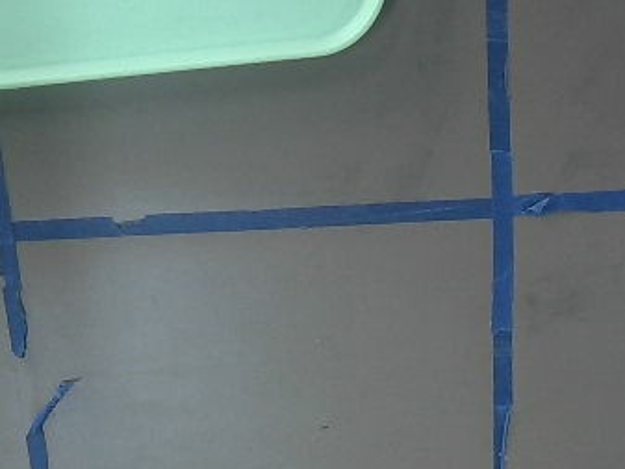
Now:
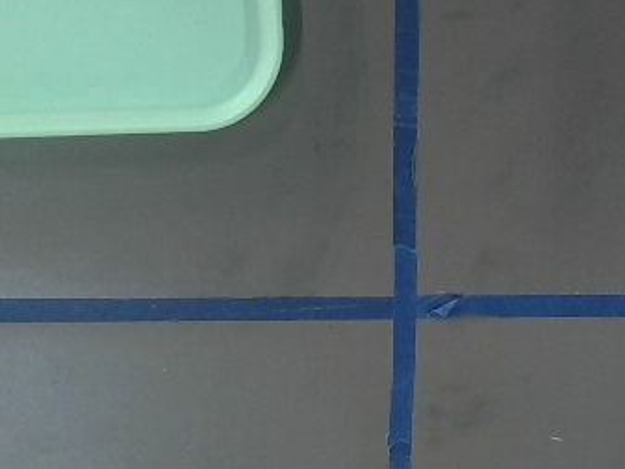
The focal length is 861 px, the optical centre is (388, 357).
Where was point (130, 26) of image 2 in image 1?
out of view
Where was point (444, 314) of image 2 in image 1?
[538, 211]
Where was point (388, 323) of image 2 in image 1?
[488, 222]
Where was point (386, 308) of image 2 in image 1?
[486, 208]
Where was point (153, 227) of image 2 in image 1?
[281, 145]
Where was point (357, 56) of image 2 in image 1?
out of view
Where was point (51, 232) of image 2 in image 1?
[196, 154]
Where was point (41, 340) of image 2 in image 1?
[192, 248]
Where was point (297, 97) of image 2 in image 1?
[401, 21]
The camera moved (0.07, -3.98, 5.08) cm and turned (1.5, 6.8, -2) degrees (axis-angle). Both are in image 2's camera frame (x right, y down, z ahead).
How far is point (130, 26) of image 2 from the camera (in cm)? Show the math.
Same point in image 1: out of view, so can't triangulate
Depth by eye ≈ 33.3 cm
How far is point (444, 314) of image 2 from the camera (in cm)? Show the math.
Same point in image 1: (538, 211)
Lens distortion: small
With the camera's turn undone = (538, 211) rotated by (-1.5, -6.8, 2) degrees = (438, 239)
Shift in y = 239 - 314 = -75 px
Pixels from centre = 239 - 357 = -118 px
Depth = (focal length × move down - pixels from centre × move ahead) / shift = (861 × (-3.98) - (-118) × 5.08) / (-75) = (-3426.78 - (-599.44)) / (-75) = -2827.34 / (-75) = 37.7 cm
